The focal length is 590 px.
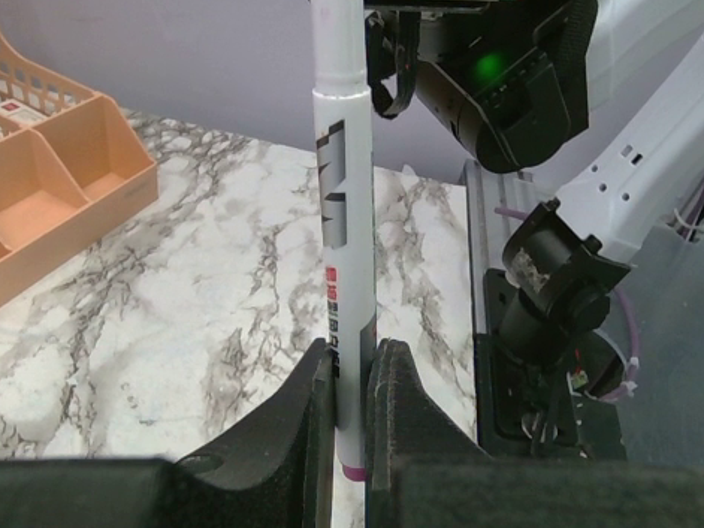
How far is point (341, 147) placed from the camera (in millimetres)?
101

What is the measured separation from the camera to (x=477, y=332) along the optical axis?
0.544m

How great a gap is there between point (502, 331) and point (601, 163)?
174 mm

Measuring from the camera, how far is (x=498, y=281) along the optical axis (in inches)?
23.38

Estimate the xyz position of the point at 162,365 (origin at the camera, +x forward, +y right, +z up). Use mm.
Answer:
(459, -146, -79)

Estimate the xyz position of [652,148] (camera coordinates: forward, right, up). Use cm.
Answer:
(38.9, 20.5, 7.9)

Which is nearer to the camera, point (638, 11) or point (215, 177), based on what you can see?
point (638, 11)

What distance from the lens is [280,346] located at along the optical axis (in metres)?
0.494

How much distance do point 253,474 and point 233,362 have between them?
0.416 meters

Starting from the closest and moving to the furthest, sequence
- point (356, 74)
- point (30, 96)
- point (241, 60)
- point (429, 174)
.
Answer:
point (356, 74), point (30, 96), point (241, 60), point (429, 174)

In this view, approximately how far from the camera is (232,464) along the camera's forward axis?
0.246 feet

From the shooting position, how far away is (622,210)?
40.2cm

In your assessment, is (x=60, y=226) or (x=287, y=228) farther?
(x=287, y=228)

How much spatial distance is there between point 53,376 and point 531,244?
0.370 m

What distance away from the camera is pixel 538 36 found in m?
0.252

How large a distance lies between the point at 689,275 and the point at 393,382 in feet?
2.267

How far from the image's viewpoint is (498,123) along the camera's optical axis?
26.2cm

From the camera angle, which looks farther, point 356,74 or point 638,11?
point 638,11

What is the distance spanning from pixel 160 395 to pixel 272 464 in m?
0.396

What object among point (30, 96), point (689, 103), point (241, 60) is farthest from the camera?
point (241, 60)

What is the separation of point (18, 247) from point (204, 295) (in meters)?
0.145

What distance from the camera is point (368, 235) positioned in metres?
0.110

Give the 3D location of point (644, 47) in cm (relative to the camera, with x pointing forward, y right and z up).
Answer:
(28.8, 14.8, 10.9)
